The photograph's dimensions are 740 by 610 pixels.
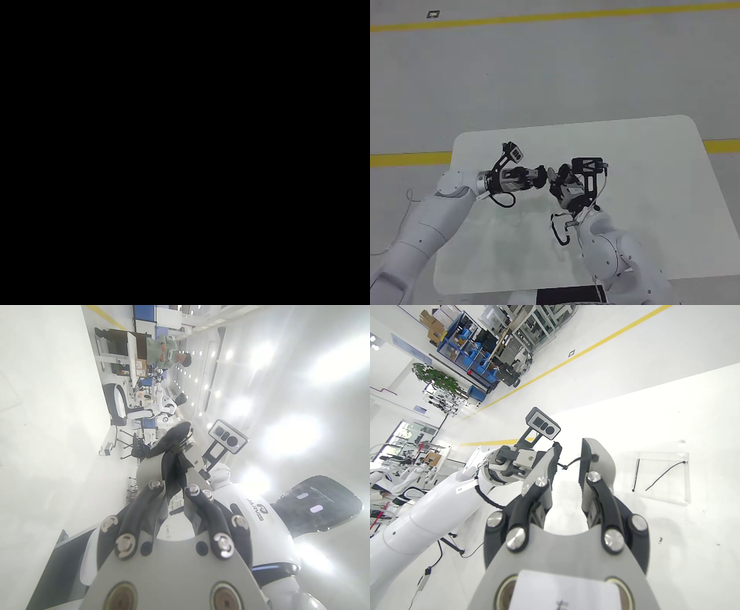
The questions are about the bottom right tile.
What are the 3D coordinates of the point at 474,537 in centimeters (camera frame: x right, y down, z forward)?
(-128.4, 125.4, 180.5)

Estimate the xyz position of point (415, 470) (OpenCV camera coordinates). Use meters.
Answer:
(-2.177, 0.333, 1.860)

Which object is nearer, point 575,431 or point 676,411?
point 676,411

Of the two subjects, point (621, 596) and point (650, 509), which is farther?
point (650, 509)

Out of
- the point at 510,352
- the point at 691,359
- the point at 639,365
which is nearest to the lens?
the point at 691,359

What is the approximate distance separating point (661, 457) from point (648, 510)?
0.12m

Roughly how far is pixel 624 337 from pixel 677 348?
75.3 centimetres

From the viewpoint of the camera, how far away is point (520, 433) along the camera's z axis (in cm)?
225.0

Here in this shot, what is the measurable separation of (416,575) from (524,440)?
4.15m

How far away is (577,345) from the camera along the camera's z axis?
2270 mm

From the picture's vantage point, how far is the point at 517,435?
2271mm

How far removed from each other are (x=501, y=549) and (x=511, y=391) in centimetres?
396.6

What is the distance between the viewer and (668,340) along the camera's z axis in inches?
49.80

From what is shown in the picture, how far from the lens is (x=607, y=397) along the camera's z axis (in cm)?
140.8

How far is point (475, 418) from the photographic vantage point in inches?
171.71

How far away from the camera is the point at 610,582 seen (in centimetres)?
4.7

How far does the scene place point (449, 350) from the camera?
11.869ft

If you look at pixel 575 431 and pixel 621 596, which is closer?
pixel 621 596

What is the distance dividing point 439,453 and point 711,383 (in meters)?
3.21

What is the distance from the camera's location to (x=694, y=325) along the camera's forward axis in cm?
116.3

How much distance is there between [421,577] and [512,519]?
3937 mm

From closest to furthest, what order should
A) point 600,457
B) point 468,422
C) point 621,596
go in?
point 621,596, point 600,457, point 468,422

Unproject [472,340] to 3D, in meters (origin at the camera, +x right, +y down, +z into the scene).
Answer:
(-2.656, -3.035, 3.653)
